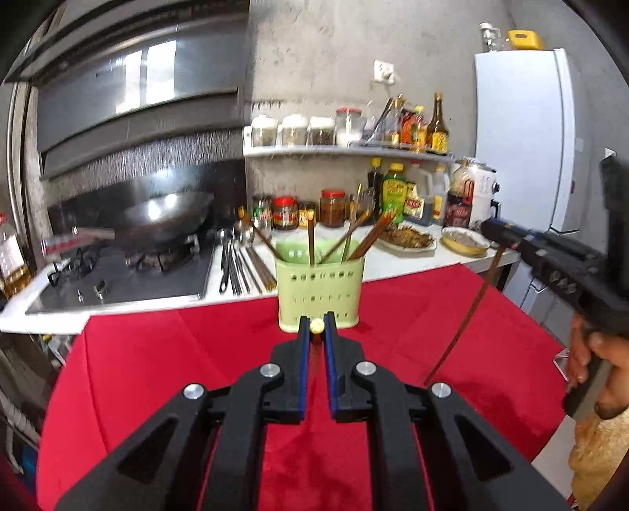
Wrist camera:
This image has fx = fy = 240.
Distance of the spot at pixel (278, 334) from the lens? 0.397m
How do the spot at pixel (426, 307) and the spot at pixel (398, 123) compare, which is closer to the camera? the spot at pixel (426, 307)
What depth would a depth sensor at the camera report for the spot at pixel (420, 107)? 0.696m
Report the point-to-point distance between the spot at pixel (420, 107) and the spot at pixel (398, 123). 0.115m
